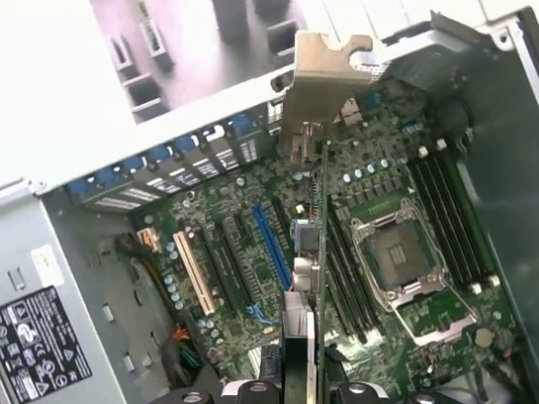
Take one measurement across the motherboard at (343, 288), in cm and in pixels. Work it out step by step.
Real span: about 28.2 cm
Opposite edges: (275, 150), (397, 395)
Span in the image = sqrt((397 - 275)^2 + (395 - 150)^2) = 274 px
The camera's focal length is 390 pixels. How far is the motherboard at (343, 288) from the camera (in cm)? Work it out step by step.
Depth = focal length * real span / span in the image = 390 * 28.2 / 274 = 40.1 cm
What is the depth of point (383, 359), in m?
0.400
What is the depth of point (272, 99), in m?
0.248
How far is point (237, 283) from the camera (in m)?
0.395
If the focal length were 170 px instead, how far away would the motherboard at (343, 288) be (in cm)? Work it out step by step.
Depth = focal length * real span / span in the image = 170 * 28.2 / 274 = 17.5 cm
